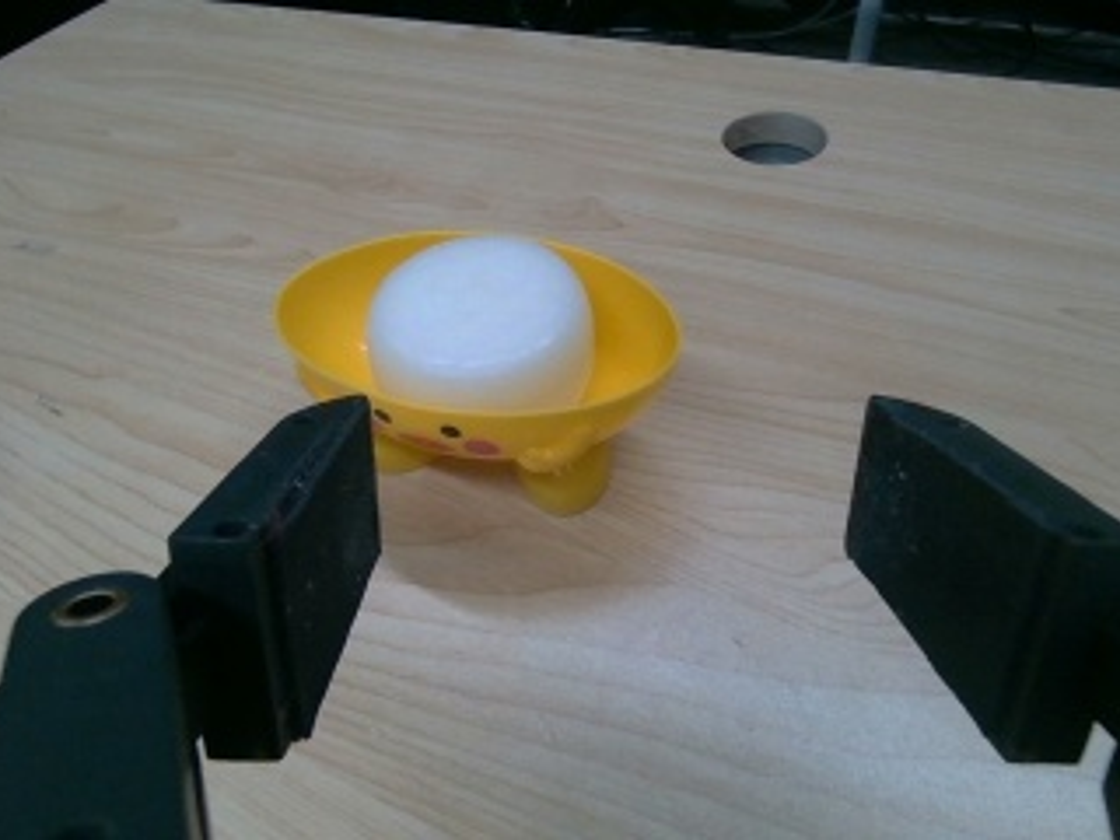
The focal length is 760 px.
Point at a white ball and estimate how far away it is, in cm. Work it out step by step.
Position in the image: (477, 320)
Edges: (369, 323), (589, 323)
Size in pixels = 589 − 369 = 220 px
Actual size ≈ 6.2 cm
Distance from the camera = focal length × actual size ÷ size in pixels = 760 × 6.2 ÷ 220 = 21.4 cm
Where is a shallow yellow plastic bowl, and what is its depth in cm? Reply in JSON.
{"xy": [551, 442], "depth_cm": 20.5}
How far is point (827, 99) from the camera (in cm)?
39.1
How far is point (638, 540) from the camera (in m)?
0.23
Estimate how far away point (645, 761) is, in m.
0.19
